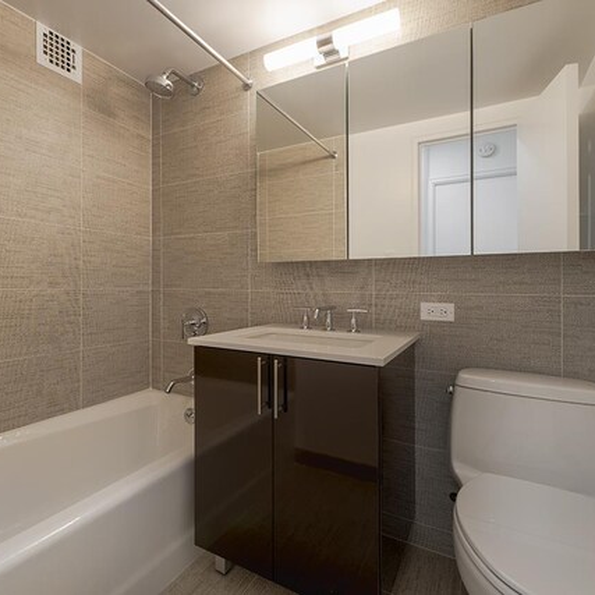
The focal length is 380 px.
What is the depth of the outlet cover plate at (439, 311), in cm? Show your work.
Edge pixels: (419, 311), (455, 312)
Physical size ~ 14.4 cm
Apparent size = sqrt((455 - 419)**2 + (312 - 311)**2) = 36 px
Depth = focal length * physical size / apparent size = 380 * 14.4 / 36 = 152.0 cm
